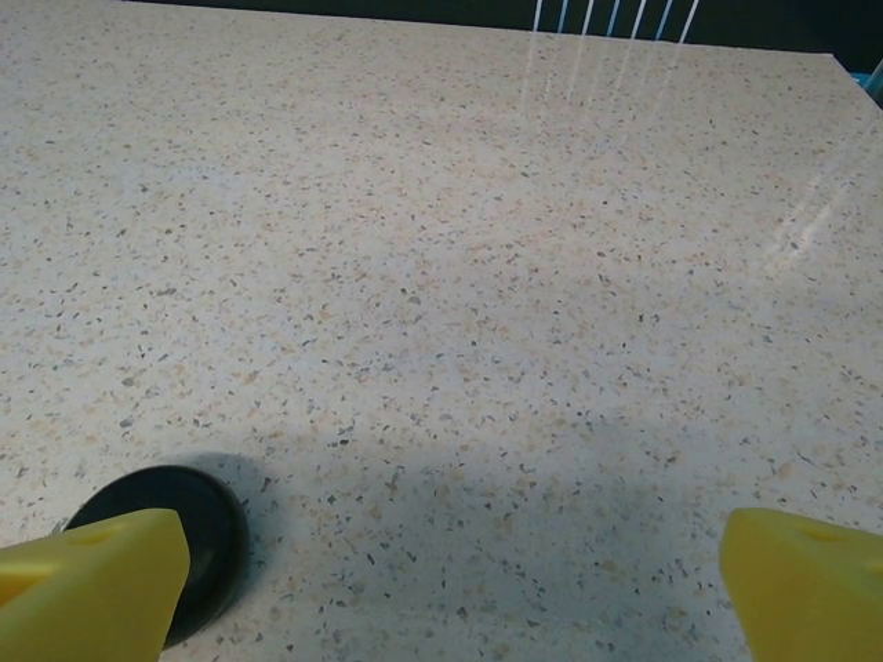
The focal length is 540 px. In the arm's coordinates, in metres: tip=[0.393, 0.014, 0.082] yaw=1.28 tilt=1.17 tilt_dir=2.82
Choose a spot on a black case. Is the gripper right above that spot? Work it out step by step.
Black case: at (210, 533)
Spot straight below the gripper: (433, 633)
Error right in the picture ≈ -0.061 m
Error up in the picture ≈ 0.019 m
Picture right, in the arm's axes = (cos(yaw), sin(yaw)) = (cos(1.28), sin(1.28)) = (0.287, 0.958)
Picture up, in the arm's axes = (-sin(yaw), cos(yaw)) = (-0.958, 0.287)
Move = error right * picture right + error up * picture up = -0.061 * (0.287, 0.958) + 0.019 * (-0.958, 0.287) = (-0.036, -0.053) m
Goal = tip + move = (0.393, 0.014) + (-0.036, -0.053) = (0.357, -0.039) m
Length of the move = sqrt((-0.036)^2 + (-0.053)^2) = 0.064 m
Lined up (within 0.02 m)? 0.064 >= 0.02, so no
